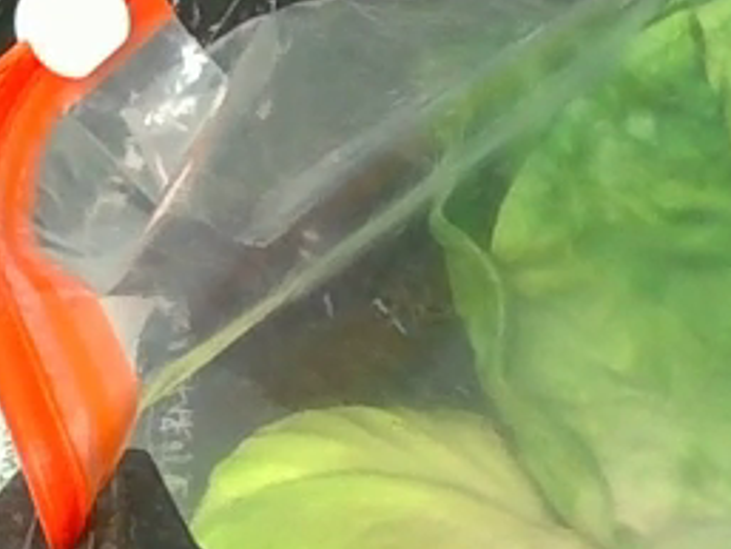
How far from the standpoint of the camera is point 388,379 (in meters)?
0.267

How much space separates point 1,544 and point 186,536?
0.056 ft

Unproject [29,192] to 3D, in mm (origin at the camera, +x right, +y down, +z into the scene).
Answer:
(-45, -11, 161)

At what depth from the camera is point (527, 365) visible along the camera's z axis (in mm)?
293

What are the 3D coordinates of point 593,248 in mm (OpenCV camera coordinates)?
(52, -6, 304)

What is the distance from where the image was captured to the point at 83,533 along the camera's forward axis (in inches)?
4.81

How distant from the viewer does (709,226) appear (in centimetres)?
31.2

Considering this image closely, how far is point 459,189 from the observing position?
287 millimetres

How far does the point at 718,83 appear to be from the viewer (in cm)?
32.3

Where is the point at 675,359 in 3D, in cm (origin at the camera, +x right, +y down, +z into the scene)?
(7.0, 2.0, 30.4)

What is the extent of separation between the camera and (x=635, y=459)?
0.969 ft

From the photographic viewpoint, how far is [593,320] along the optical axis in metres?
0.301

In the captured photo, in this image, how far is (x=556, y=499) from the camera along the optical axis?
0.929ft
